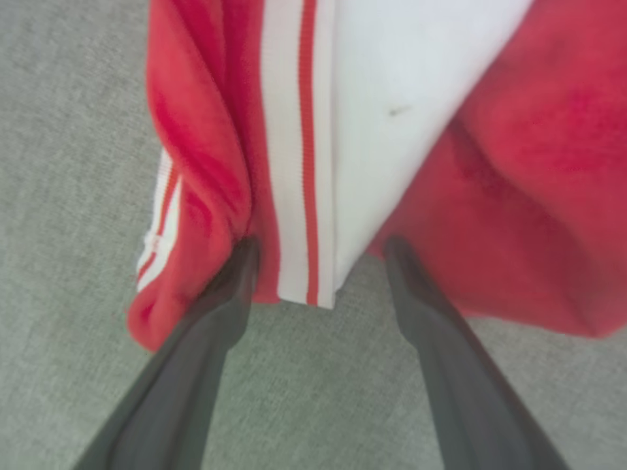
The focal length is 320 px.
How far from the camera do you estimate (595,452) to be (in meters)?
0.107

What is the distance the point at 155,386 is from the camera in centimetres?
6.3

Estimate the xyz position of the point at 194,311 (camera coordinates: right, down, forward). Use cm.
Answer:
(-2.8, 1.8, 7.7)

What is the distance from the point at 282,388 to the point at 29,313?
0.308ft

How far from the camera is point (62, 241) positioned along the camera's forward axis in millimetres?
110

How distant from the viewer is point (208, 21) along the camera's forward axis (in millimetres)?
78

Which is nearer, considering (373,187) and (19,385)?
(373,187)

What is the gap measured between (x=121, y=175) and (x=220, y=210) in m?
0.043

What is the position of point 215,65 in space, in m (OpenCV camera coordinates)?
(-0.025, -0.043, 0.081)

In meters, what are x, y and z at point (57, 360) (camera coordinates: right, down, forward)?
(-0.091, 0.045, 0.116)

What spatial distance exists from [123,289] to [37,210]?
1.59 inches

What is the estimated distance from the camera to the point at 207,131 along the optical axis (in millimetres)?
80

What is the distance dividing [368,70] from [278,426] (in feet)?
0.371

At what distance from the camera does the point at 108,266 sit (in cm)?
10.8

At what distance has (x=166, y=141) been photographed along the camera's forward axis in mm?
81

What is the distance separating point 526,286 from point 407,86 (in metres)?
0.067

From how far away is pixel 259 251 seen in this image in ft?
0.321

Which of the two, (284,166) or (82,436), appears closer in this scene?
(284,166)

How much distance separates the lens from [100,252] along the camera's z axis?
10.8cm

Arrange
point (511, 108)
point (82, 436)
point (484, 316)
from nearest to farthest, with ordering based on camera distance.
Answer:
point (511, 108) → point (484, 316) → point (82, 436)

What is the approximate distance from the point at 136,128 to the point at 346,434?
0.121 metres

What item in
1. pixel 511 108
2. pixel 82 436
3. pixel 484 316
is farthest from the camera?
pixel 82 436

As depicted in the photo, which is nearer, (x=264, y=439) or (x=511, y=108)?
(x=511, y=108)
